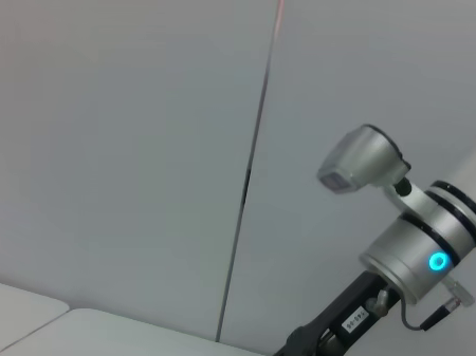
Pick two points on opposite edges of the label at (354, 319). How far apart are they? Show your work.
True span ≈ 2.2 cm
Edges: (345, 329), (365, 309)
Span in pixels = √((365 - 345)² + (329 - 309)²) = 28 px
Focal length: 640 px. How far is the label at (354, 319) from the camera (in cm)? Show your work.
Depth = focal length · true span / span in pixels = 640 · 2.2 / 28 = 50.3 cm
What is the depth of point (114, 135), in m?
0.817
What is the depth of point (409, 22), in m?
0.688
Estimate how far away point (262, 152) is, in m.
0.760
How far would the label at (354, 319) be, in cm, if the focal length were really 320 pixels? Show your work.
Depth = focal length · true span / span in pixels = 320 · 2.2 / 28 = 25.1 cm
